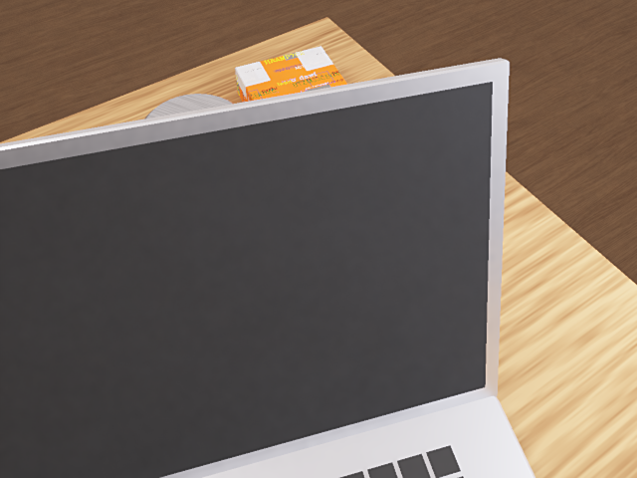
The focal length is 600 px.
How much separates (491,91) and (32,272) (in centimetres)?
23.6

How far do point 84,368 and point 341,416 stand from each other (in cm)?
15.2

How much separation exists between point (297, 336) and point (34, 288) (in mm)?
134

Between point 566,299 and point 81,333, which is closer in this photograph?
point 81,333

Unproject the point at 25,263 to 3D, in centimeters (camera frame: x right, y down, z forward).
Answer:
(-13.4, 1.1, 27.7)

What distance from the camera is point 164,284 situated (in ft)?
0.980

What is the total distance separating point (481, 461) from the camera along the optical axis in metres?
0.368

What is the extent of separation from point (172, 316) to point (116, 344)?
0.102ft

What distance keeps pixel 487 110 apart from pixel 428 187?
0.158ft

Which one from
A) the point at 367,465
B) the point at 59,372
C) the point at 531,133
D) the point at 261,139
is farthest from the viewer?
the point at 531,133

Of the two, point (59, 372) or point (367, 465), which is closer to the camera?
point (59, 372)

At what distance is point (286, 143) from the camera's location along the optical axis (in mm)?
284

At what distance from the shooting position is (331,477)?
0.360 meters

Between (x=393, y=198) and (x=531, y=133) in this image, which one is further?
(x=531, y=133)

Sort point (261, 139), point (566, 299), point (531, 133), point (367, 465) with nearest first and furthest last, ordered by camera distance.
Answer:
point (261, 139) → point (367, 465) → point (566, 299) → point (531, 133)

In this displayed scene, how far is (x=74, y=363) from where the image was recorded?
0.305 meters

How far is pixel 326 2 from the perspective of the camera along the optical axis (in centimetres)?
230.4

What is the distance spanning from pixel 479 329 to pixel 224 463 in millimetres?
172

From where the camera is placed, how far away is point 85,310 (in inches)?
11.57

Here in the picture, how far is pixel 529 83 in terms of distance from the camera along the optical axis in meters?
2.044

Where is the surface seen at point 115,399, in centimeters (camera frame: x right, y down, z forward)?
(-10.7, 8.5, 32.0)

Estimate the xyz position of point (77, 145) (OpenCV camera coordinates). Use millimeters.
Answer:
(-104, -40, 261)

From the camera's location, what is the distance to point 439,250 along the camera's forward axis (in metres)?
0.332
